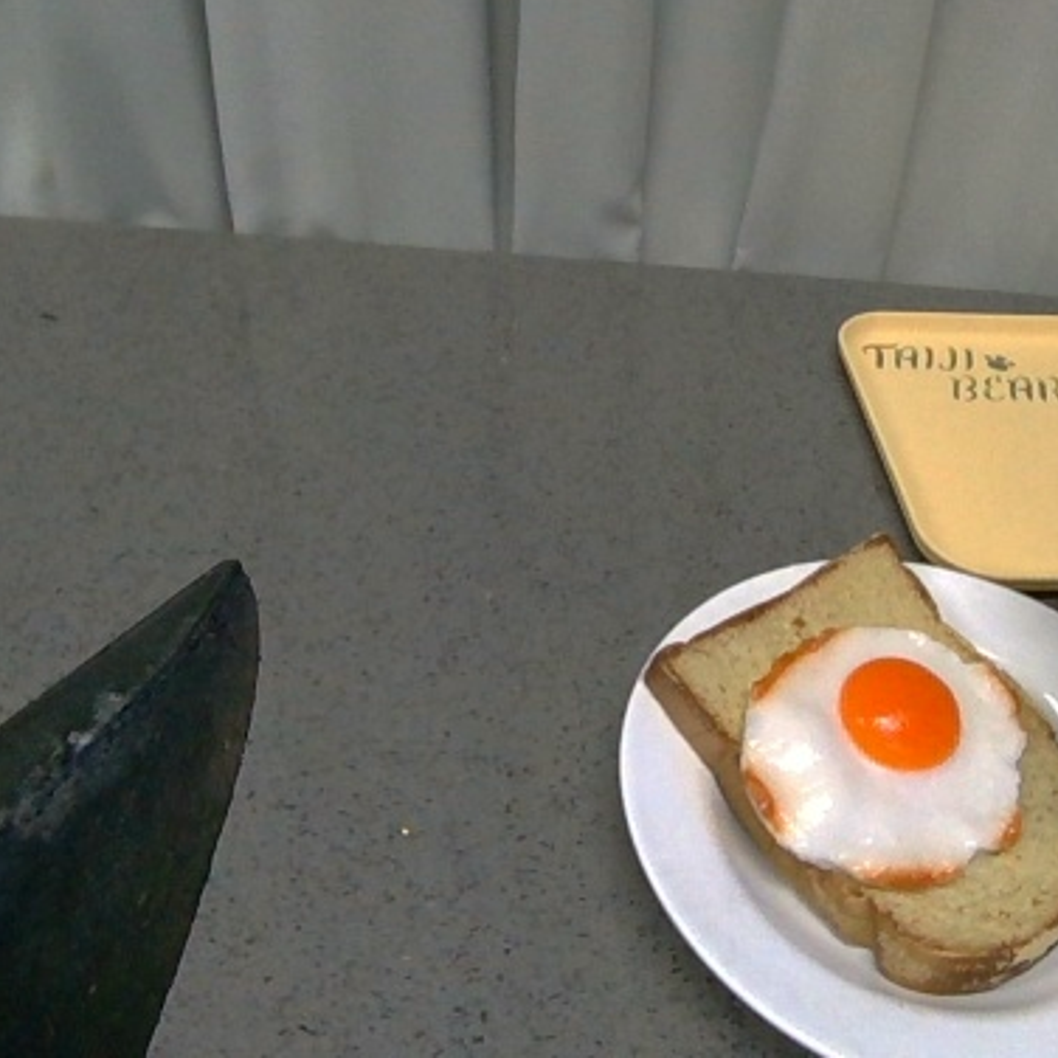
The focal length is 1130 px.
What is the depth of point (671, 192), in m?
0.712
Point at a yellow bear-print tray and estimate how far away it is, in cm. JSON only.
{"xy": [974, 403], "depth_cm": 62.1}
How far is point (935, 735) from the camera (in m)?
0.342
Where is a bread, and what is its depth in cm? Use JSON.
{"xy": [969, 932], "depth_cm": 32.0}
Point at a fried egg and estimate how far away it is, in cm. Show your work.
Position in the image: (882, 741)
Edges: (744, 747), (1017, 764)
Span in the image = √((1017 - 744)² + (764 - 747)²) = 274 px
Physical span ≈ 8.4 cm
Depth = focal length · physical span / span in the image = 1130 · 8.4 / 274 = 34.6 cm
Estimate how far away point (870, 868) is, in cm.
31.7
